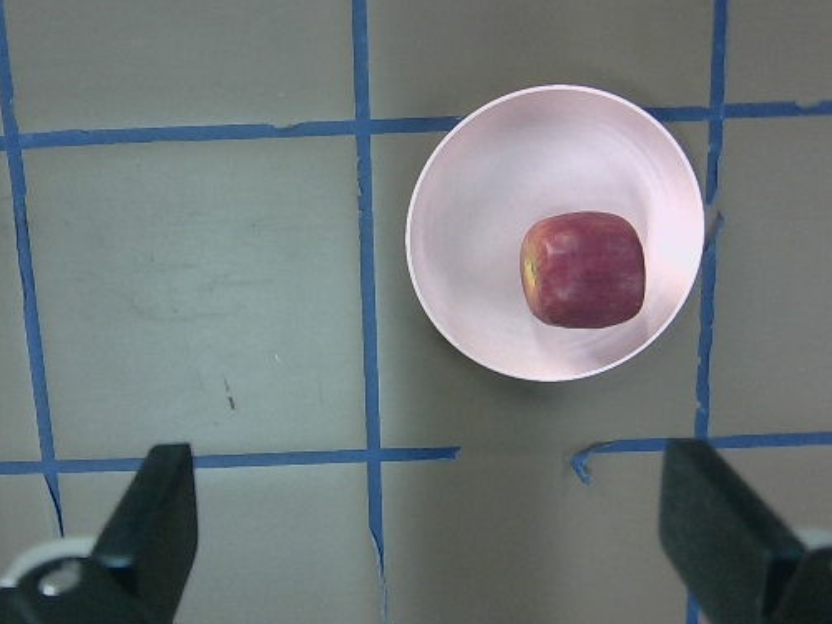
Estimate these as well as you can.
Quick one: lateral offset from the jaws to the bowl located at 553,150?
10.3cm to the right
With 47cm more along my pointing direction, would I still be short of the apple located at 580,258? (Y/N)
N
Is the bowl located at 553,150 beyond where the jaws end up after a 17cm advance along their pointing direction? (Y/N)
Y
